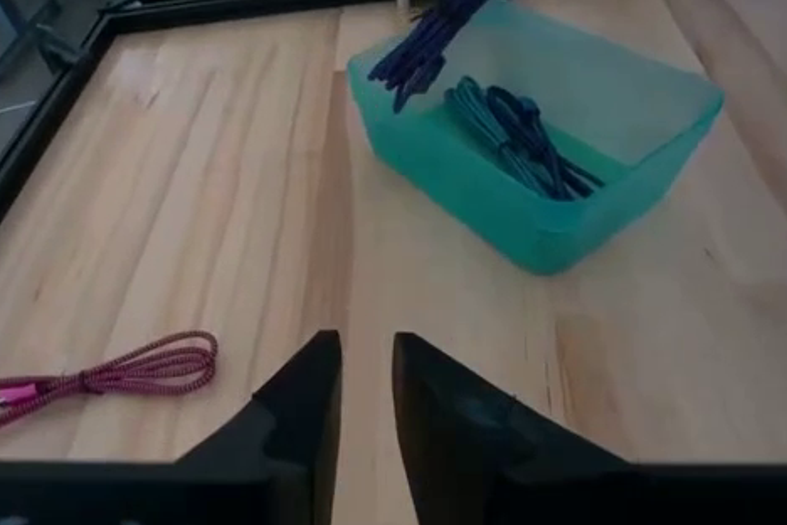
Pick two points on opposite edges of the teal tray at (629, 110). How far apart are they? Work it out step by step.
Actual size ≈ 13.7 cm
Opposite edges: (445, 207), (580, 31)
Size in pixels = √((580 − 445)² + (207 − 31)²) = 222 px
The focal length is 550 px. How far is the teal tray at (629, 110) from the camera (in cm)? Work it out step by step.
Depth = focal length × actual size / size in pixels = 550 × 13.7 / 222 = 33.9 cm
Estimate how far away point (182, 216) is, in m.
0.388
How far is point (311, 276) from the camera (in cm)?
33.5
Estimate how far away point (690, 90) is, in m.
0.290
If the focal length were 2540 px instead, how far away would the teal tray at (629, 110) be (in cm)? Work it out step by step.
Depth = focal length × actual size / size in pixels = 2540 × 13.7 / 222 = 156.7 cm
